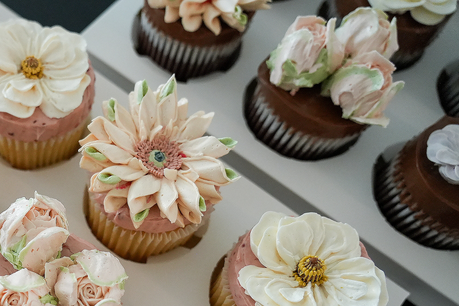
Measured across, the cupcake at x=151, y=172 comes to 2.9 inches.
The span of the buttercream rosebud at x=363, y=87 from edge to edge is 1.4 inches.
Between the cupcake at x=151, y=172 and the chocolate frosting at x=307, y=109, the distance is 3.9 inches.
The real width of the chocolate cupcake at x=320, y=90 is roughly 2.6 inches.
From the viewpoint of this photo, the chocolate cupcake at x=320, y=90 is 14.7 inches away.
